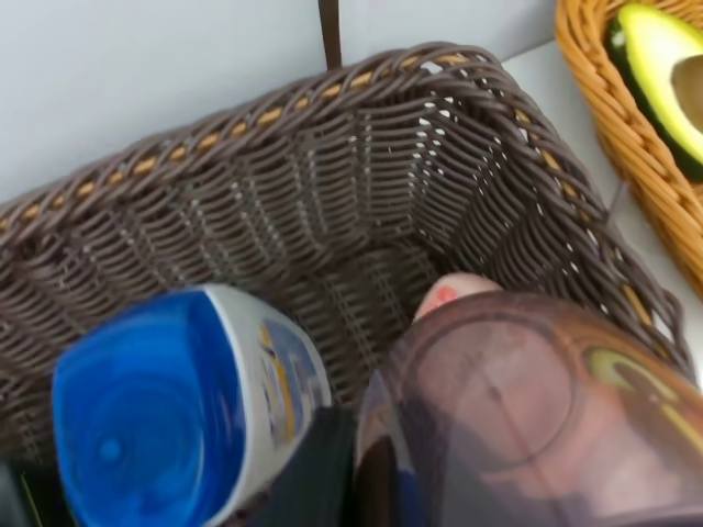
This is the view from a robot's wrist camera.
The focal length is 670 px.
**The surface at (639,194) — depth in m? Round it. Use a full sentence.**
Measured from the camera, the surface at (639,194) is 0.29 meters away.

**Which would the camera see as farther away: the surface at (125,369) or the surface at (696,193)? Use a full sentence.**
Between the surface at (125,369) and the surface at (696,193), the greater distance from the camera belongs to the surface at (696,193).

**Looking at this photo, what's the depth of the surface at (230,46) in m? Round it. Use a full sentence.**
The surface at (230,46) has a depth from the camera of 0.28 meters.

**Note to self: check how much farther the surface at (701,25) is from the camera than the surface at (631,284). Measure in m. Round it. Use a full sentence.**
The depth of the surface at (701,25) minus the depth of the surface at (631,284) comes out to 0.10 meters.

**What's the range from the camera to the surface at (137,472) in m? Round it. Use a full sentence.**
The surface at (137,472) has a depth from the camera of 0.12 meters.

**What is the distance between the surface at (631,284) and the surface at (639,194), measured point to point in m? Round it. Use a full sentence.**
The actual distance between the surface at (631,284) and the surface at (639,194) is close to 0.09 meters.

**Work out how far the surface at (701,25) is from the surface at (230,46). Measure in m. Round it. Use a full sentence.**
The distance separating the surface at (701,25) and the surface at (230,46) is roughly 0.22 meters.

